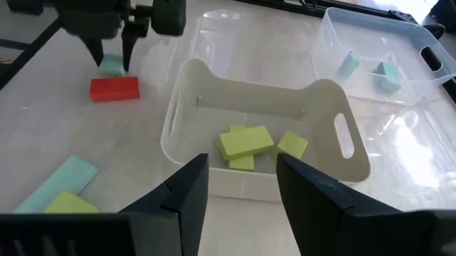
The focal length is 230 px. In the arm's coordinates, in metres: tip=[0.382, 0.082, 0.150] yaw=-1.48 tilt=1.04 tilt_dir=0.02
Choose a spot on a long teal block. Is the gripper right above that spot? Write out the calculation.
Long teal block: pixel (53, 180)
Spot straight below the gripper: (217, 240)
Error right in the image ≈ -0.165 m
Error up in the image ≈ 0.042 m
Image right, in the arm's axes = (cos(yaw), sin(yaw)) = (cos(-1.48), sin(-1.48)) = (0.091, -0.996)
Image up, in the arm's axes = (-sin(yaw), cos(yaw)) = (0.996, 0.091)
Move = error right · image right + error up · image up = -0.165 · (0.091, -0.996) + 0.042 · (0.996, 0.091) = (0.027, 0.168) m
Goal = tip + move = (0.382, 0.082) + (0.027, 0.168) = (0.409, 0.250) m
Length of the move = √(0.027² + 0.168²) = 0.170 m
Lined up (within 0.02 m)? 0.170 ≥ 0.02, so no
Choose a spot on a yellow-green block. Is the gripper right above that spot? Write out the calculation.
Yellow-green block: pixel (68, 203)
Spot straight below the gripper: (217, 240)
Error right in the image ≈ -0.137 m
Error up in the image ≈ 0.018 m
Image right, in the arm's axes = (cos(yaw), sin(yaw)) = (cos(-1.48), sin(-1.48)) = (0.091, -0.996)
Image up, in the arm's axes = (-sin(yaw), cos(yaw)) = (0.996, 0.091)
Move = error right · image right + error up · image up = -0.137 · (0.091, -0.996) + 0.018 · (0.996, 0.091) = (0.005, 0.138) m
Goal = tip + move = (0.382, 0.082) + (0.005, 0.138) = (0.387, 0.220) m
Length of the move = √(0.005² + 0.138²) = 0.138 m
Lined up (within 0.02 m)? 0.138 ≥ 0.02, so no
